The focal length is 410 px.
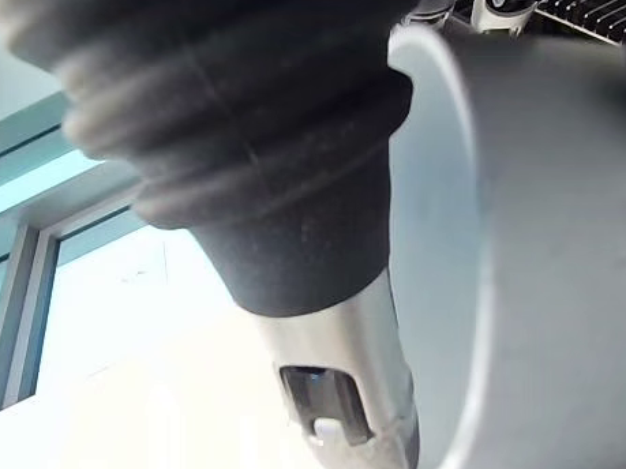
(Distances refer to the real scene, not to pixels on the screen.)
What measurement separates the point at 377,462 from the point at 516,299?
0.151 ft

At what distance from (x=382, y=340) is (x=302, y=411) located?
23mm

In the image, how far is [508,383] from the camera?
0.270 feet

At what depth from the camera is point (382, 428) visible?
85mm

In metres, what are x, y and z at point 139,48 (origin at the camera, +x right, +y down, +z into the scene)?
(-0.020, -0.022, 0.047)

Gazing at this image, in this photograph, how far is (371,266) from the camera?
2.76 inches

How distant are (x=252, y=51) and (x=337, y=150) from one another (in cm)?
1.7

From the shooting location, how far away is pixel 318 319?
0.234 ft

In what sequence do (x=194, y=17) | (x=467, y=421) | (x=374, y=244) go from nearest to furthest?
(x=194, y=17) → (x=374, y=244) → (x=467, y=421)

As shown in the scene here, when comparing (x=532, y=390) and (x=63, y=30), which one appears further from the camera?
(x=532, y=390)

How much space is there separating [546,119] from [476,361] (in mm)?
49

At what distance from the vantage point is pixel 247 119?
0.052 meters

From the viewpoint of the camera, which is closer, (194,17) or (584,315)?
(194,17)

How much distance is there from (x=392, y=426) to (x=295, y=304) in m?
0.038

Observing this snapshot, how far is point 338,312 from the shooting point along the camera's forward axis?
7.1 cm

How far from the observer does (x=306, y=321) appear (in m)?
0.071

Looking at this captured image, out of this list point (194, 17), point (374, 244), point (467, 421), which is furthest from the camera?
point (467, 421)

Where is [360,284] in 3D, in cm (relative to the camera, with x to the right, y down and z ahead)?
(0.8, 0.8, 7.0)

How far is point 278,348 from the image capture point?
0.251 ft

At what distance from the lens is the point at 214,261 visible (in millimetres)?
68

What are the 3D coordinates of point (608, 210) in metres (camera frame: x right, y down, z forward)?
(0.053, -0.004, 0.077)
